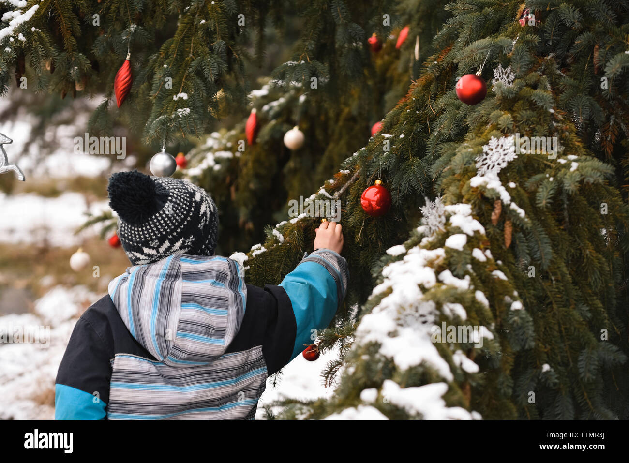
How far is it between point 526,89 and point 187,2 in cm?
157

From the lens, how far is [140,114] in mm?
2566

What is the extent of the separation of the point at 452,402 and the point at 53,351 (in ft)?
19.7

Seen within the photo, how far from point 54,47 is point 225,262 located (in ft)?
4.25

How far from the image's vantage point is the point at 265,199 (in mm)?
3992

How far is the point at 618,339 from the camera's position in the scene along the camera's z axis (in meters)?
1.73

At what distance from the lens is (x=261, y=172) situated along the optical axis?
12.7 ft

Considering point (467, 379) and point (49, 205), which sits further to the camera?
point (49, 205)

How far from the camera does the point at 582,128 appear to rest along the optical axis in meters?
1.73

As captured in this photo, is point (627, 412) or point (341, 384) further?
point (627, 412)

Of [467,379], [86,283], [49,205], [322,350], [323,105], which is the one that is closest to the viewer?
[467,379]

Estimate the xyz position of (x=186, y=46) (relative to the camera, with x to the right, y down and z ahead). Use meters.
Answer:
(-0.55, -0.79, 2.23)

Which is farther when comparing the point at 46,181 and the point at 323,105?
the point at 46,181

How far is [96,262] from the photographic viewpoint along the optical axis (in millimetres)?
9055

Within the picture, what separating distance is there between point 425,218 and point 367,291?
0.68m

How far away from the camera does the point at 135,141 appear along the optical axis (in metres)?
8.24

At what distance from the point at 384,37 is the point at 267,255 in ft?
4.63

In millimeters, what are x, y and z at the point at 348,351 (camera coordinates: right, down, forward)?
(107, 383, 1666)

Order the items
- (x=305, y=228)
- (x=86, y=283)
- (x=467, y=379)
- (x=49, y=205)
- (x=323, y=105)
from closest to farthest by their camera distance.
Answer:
(x=467, y=379) < (x=305, y=228) < (x=323, y=105) < (x=86, y=283) < (x=49, y=205)

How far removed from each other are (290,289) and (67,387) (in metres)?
0.74

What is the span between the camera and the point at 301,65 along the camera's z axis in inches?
97.1

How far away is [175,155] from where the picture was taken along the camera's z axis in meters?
6.01

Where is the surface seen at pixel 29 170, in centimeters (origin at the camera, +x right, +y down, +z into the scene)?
(-437, -94, 802)
